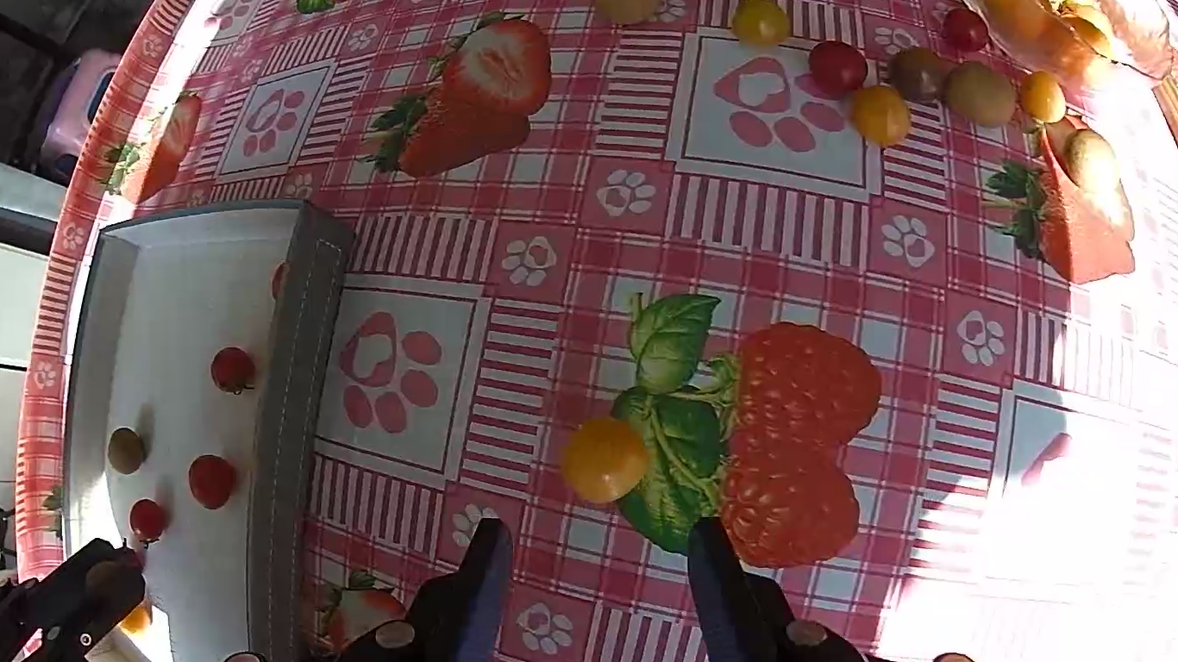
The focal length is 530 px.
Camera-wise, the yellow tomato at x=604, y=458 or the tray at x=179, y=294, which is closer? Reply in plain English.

Of the yellow tomato at x=604, y=458 and the tray at x=179, y=294, nearest the camera position is the yellow tomato.

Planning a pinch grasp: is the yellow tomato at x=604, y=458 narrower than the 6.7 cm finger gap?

yes

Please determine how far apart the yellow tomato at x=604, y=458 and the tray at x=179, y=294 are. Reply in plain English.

distance from the yellow tomato at x=604, y=458 to the tray at x=179, y=294 is roughly 24.6 cm

